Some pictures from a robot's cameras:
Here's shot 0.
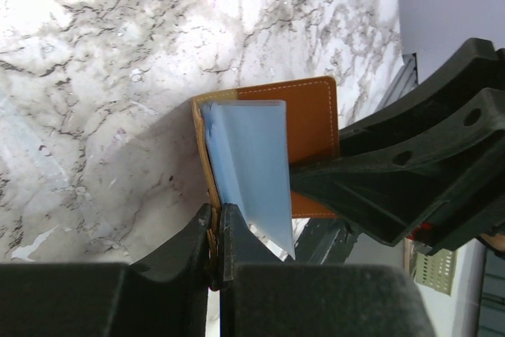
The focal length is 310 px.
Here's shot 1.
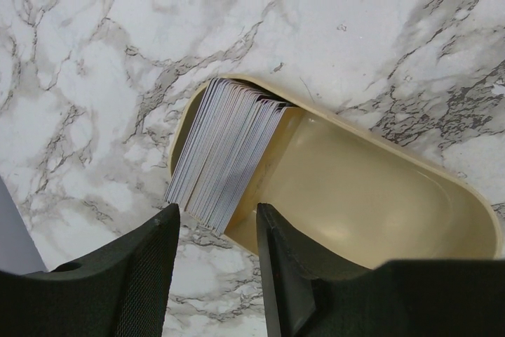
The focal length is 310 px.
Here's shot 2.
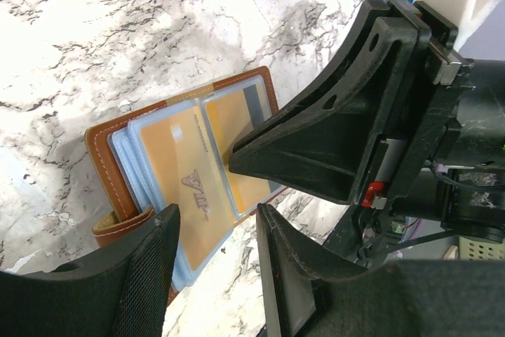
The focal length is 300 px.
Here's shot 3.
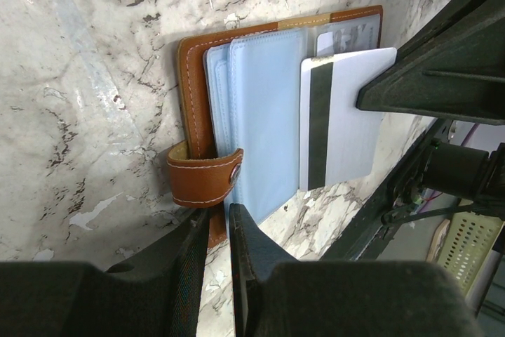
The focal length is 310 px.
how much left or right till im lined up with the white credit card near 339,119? I need to move sideways to line up with the white credit card near 339,119, and the move is 0.072 meters to the right.
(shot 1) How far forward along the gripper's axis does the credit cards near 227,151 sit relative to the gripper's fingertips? Projected onto the approach axis, the distance from the fingertips to the credit cards near 227,151 comes to 0.038 meters.
